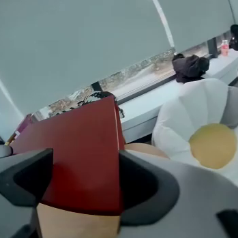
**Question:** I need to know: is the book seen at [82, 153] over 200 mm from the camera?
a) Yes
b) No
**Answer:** b

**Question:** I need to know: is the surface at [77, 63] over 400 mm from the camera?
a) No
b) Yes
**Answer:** b

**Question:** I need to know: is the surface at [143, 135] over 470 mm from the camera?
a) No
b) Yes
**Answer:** b

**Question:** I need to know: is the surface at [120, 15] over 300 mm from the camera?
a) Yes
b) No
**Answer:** a

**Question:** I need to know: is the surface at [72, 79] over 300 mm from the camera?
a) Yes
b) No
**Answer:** a

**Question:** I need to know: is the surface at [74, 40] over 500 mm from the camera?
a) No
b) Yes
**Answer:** b

